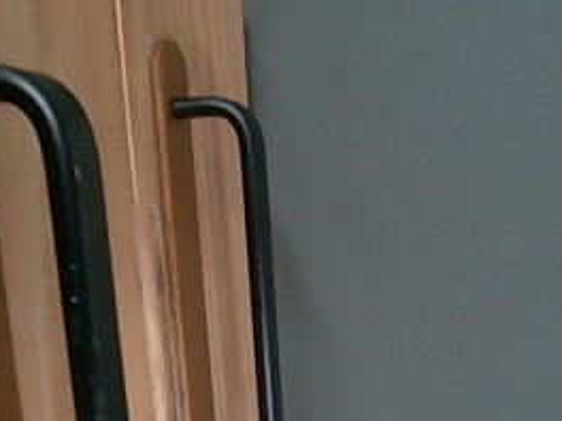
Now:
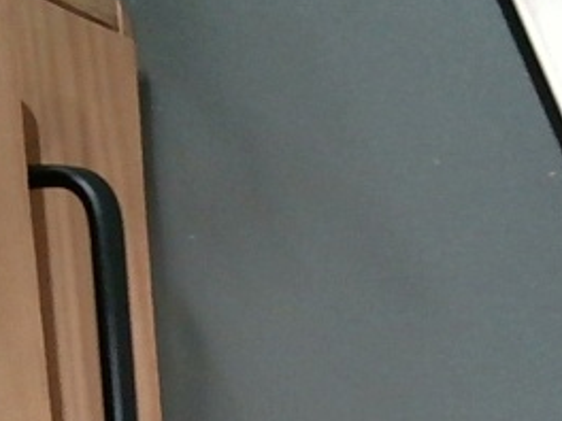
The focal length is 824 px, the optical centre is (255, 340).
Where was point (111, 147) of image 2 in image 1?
[227, 87]
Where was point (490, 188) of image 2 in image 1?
[558, 118]
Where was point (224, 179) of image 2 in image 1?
[318, 116]
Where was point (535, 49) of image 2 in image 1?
out of view
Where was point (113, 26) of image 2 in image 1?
out of view
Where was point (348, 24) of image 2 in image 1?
out of view
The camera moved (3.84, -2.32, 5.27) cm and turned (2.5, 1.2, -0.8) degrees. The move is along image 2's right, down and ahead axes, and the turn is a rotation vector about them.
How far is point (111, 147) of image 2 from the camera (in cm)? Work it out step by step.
Same point in image 1: (227, 87)
Lens distortion: small
Corrected for the turn = (227, 87) rotated by (-2.5, -1.2, 0.8) degrees = (213, 125)
Shift in x = 213 - 111 = 102 px
Pixels from centre = 213 - 255 = -42 px
Depth = (focal length * move right - pixels from centre * move ahead) / shift = (824 * 3.84 - (-42) * 5.27) / 102 = (3164.16 - (-221.34)) / 102 = 3385.5 / 102 = 33.2 cm
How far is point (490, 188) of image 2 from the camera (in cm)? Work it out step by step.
Same point in image 1: (558, 118)
Lens distortion: small
Corrected for the turn = (558, 118) rotated by (-2.5, -1.2, 0.8) degrees = (538, 162)
Shift in x = 538 - 490 = 48 px
Pixels from centre = 538 - 255 = 283 px
Depth = (focal length * move right - pixels from centre * move ahead) / shift = (824 * 3.84 - 283 * 5.27) / 48 = (3164.16 - 1491.41) / 48 = 1672.75 / 48 = 34.8 cm
